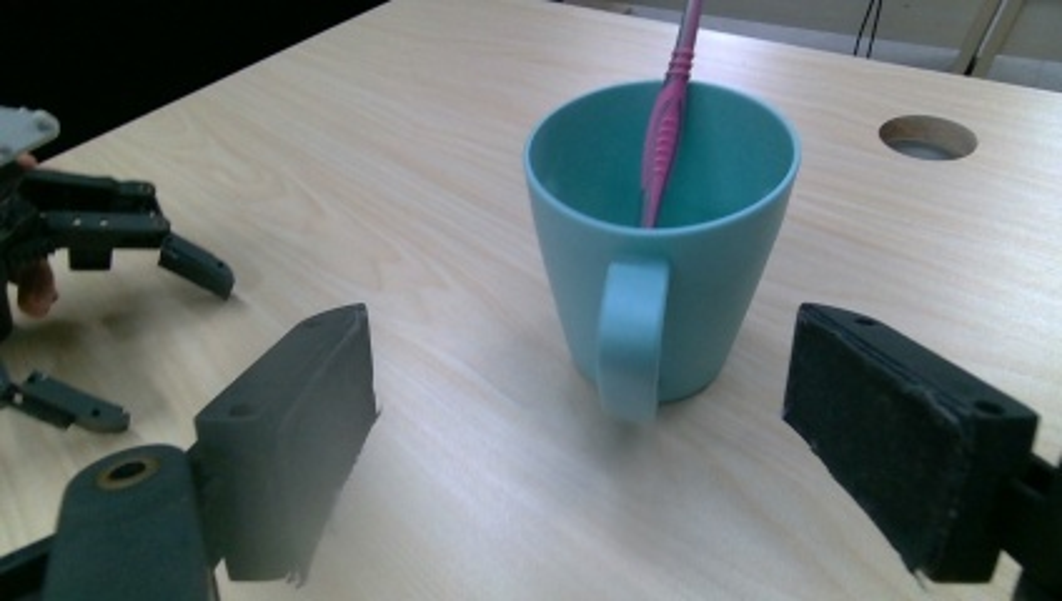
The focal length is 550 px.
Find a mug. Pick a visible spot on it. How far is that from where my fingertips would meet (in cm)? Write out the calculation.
Where the fingertips would meet: pixel (573, 331), depth ≈ 11.2 cm
Mug: pixel (654, 286), depth ≈ 14.8 cm
Forward = object depth - fingertip depth = 14.8 - 11.2 = 3.6 cm
Right of the fingertips ≈ 2.5 cm
Down from the fingertips ≈ -1.0 cm
Total distance = √(forward² + right² + down²) = √(3.6² + 2.5² + (-1.0)²) = 4.5 cm
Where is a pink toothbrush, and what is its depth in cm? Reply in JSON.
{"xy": [665, 118], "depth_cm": 20.0}
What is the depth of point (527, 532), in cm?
19.6
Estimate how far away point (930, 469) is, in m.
0.068
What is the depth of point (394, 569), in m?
0.192
